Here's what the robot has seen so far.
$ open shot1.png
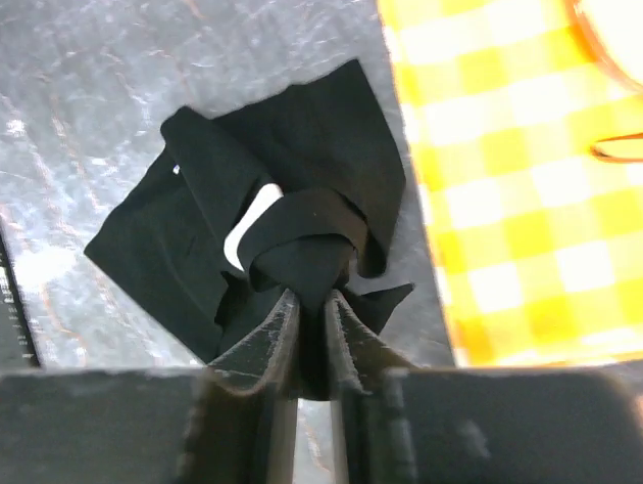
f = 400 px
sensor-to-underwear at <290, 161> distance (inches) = 9.8
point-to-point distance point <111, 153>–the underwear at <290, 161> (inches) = 4.9
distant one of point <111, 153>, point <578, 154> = point <111, 153>
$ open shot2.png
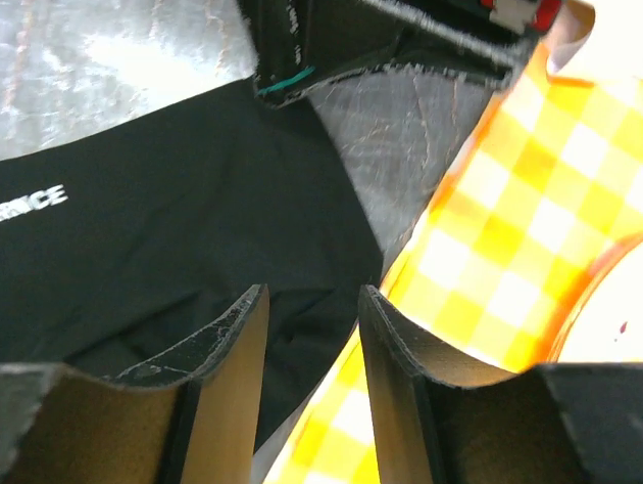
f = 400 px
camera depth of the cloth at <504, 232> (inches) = 9.1
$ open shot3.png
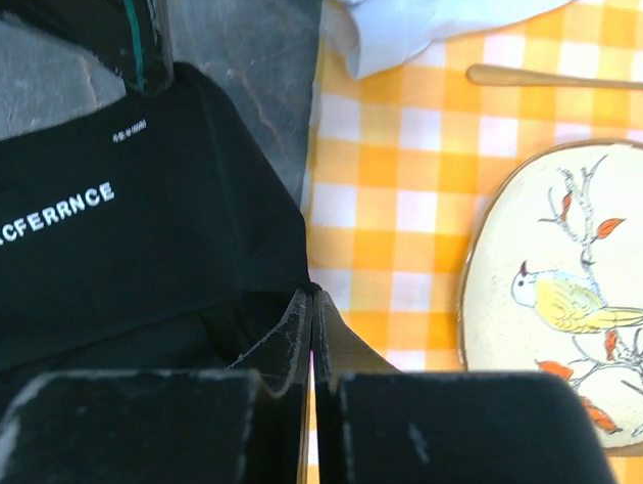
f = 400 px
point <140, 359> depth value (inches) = 8.8
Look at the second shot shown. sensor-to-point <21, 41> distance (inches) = 7.6
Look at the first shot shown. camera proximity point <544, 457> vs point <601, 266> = point <544, 457>
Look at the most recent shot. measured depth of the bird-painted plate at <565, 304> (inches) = 10.2
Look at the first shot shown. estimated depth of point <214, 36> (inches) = 10.3
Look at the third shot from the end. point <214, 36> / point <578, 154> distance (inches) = 9.3
